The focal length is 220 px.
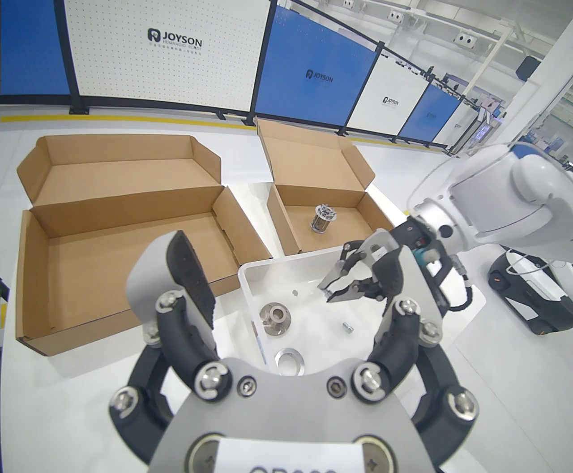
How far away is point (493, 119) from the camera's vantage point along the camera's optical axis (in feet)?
11.374

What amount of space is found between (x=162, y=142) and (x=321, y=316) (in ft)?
1.851

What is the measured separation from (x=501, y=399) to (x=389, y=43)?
4.964m

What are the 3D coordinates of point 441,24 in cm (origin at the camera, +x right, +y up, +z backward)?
(255.5, 346.4, -309.3)

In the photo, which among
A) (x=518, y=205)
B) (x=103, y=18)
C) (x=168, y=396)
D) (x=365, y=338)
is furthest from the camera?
(x=103, y=18)

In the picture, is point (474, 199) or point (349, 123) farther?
point (349, 123)

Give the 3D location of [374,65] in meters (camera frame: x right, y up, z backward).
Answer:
(0.981, 1.865, -2.235)

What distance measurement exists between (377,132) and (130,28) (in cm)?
287.0

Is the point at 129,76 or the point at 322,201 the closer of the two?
the point at 322,201

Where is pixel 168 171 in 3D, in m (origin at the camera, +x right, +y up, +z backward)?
(-0.280, 0.158, -0.509)

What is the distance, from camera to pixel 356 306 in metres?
0.454

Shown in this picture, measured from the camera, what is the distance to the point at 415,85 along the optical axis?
8.579 ft

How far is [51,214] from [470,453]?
5.047ft

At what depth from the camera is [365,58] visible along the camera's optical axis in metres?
2.115

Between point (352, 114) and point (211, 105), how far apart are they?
1678mm

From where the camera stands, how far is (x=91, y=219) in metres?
0.362

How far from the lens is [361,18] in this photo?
3.262 meters

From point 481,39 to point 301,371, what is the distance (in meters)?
5.216

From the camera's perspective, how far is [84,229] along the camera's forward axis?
0.366 metres

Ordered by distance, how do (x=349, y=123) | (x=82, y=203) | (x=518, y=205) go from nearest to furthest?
(x=518, y=205) → (x=82, y=203) → (x=349, y=123)

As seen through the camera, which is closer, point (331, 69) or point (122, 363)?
point (122, 363)

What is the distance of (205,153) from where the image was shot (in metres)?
0.530

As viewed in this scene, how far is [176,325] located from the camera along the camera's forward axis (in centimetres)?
7.7
